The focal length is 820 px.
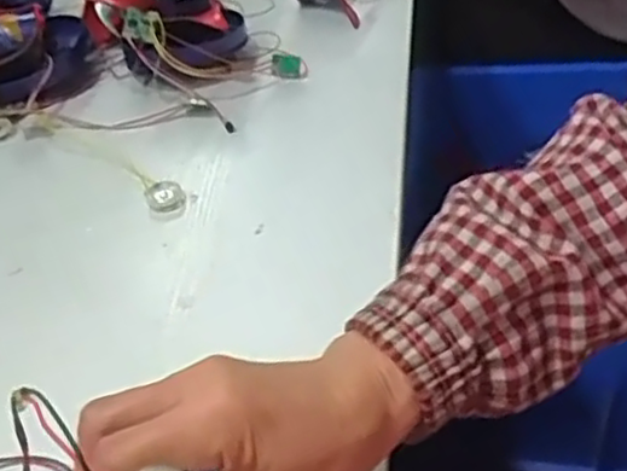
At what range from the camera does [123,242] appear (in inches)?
21.25

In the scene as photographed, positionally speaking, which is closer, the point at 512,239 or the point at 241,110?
the point at 512,239

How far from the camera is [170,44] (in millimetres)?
664

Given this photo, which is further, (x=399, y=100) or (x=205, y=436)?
(x=399, y=100)

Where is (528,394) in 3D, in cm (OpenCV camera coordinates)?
(8.9, 6.6, 34.5)

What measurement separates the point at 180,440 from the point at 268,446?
0.03 metres

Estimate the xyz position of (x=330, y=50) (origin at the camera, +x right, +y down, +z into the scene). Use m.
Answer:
(0.015, -0.165, 0.732)

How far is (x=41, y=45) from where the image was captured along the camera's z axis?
0.68 m

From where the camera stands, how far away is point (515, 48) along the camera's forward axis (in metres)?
1.10

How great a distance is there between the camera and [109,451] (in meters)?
0.28

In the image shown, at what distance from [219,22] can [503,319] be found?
1.394ft

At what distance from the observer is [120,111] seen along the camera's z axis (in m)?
0.67

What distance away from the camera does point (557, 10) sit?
1.10m

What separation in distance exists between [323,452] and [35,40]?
20.07 inches

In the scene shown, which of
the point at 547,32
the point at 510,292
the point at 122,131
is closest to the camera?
the point at 510,292

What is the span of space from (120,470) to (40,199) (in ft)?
1.10

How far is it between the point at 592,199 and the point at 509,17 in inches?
31.31

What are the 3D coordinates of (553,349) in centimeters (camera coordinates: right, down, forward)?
(10.2, 4.9, 35.3)

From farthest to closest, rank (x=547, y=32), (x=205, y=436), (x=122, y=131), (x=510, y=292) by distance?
(x=547, y=32) → (x=122, y=131) → (x=510, y=292) → (x=205, y=436)

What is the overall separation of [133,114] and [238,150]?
0.11 m

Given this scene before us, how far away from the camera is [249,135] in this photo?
2.061ft

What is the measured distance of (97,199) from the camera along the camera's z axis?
1.872 feet
